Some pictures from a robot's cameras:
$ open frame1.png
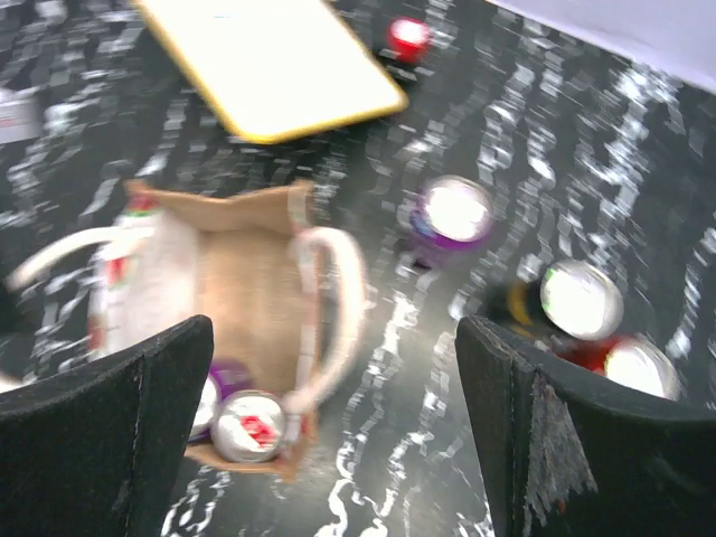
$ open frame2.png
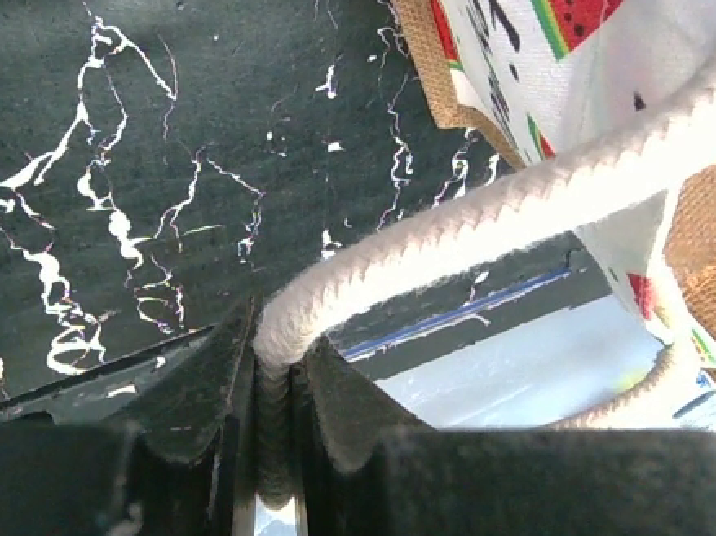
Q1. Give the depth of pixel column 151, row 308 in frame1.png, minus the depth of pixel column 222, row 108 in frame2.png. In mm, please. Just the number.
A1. 138

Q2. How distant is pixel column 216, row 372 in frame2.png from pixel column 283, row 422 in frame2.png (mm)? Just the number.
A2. 16

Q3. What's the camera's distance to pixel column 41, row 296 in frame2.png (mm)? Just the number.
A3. 255

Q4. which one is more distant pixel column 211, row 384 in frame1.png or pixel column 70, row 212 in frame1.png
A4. pixel column 70, row 212 in frame1.png

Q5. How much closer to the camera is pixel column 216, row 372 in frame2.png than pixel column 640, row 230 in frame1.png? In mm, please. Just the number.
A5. 387

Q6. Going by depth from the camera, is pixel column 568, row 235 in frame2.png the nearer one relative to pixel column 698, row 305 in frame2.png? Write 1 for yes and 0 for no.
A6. 0

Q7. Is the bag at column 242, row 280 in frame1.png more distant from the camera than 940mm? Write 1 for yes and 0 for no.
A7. 0

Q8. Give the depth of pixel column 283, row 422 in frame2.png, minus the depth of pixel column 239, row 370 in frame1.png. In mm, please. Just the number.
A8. -344

